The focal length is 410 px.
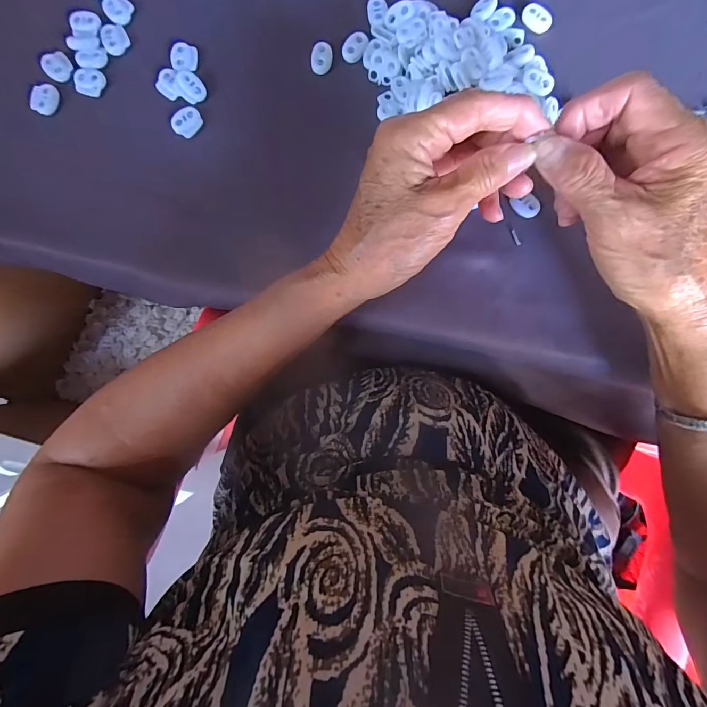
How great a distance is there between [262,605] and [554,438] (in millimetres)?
304

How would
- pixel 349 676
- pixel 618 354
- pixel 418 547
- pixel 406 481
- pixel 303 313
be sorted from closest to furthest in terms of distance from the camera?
pixel 349 676, pixel 418 547, pixel 303 313, pixel 406 481, pixel 618 354

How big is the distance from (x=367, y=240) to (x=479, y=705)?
0.658 feet

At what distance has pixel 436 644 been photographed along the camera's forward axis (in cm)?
16.5

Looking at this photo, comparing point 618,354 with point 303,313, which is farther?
point 618,354

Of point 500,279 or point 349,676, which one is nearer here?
point 349,676

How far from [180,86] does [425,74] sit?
0.181m

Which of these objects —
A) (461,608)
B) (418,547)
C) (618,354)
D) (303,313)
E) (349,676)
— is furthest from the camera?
(618,354)

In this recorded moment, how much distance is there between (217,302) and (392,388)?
16.0 cm

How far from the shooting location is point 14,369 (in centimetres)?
68.4

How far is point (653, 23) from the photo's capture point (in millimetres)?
305

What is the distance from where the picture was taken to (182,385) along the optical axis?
0.246 m

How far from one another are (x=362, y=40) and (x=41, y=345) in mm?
742

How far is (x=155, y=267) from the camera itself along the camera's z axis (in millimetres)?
320

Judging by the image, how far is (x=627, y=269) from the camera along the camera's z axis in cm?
20.8

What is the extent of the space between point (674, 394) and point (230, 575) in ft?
0.886

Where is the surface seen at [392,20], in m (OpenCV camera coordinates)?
(0.029, -0.244, 0.298)

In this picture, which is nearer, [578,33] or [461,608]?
[461,608]

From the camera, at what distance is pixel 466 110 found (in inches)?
7.74

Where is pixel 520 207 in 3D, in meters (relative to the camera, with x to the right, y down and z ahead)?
(0.122, -0.106, 0.295)

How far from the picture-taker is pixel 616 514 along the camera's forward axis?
14.98 inches

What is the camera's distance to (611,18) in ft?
1.001

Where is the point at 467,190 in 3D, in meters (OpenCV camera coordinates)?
(0.057, -0.081, 0.202)
